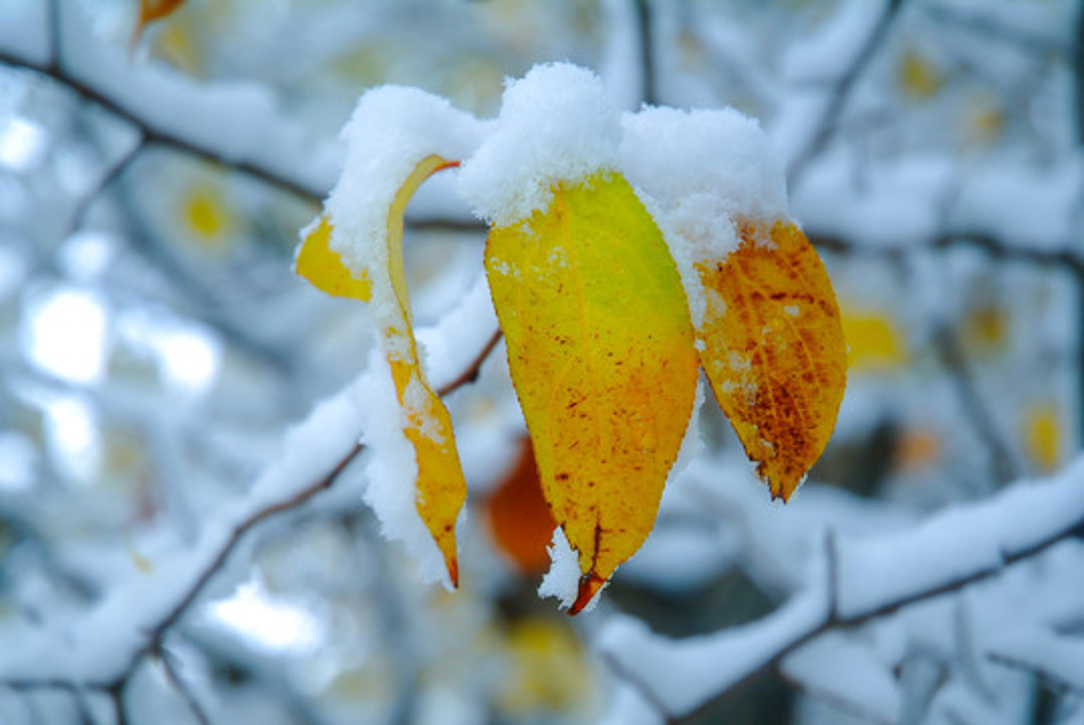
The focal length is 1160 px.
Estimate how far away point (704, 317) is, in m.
0.158
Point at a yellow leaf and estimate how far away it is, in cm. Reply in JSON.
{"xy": [595, 363], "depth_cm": 15.0}
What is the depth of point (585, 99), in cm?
16.7
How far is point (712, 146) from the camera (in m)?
0.173
